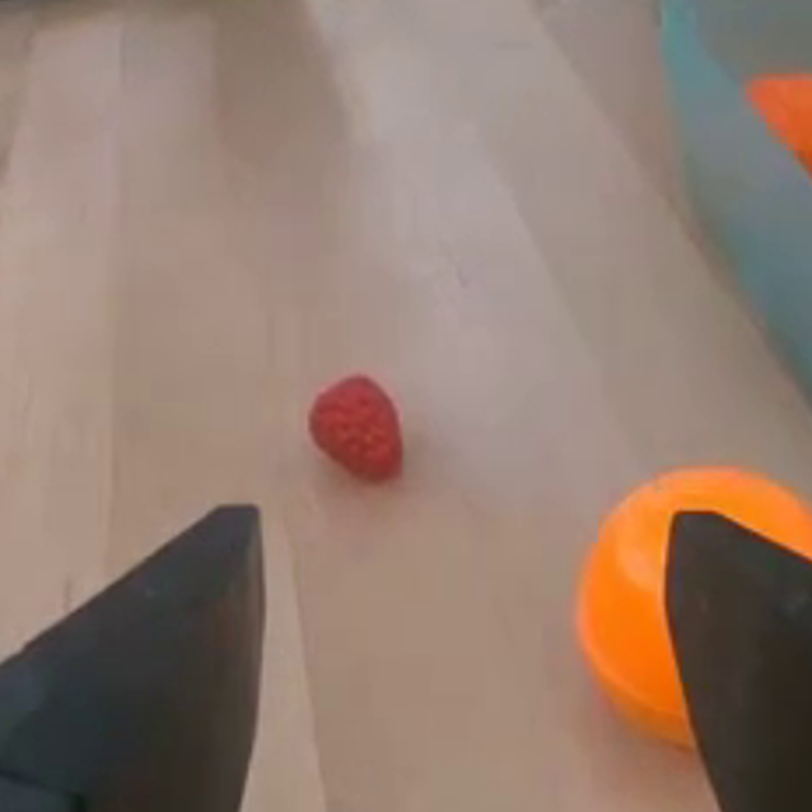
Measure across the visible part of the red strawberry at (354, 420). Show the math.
True size ~ 2.8 cm
Opposite edges: (326, 392), (400, 466)
Size in the image = sqrt((400 - 326)**2 + (466 - 392)**2) = 105 px
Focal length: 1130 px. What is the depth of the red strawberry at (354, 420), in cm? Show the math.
Depth = focal length * true size / size in the image = 1130 * 2.8 / 105 = 30.1 cm
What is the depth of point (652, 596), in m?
0.222
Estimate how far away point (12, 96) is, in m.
0.532
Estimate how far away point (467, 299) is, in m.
0.360
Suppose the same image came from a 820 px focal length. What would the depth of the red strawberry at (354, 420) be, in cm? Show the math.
Depth = focal length * true size / size in the image = 820 * 2.8 / 105 = 21.9 cm
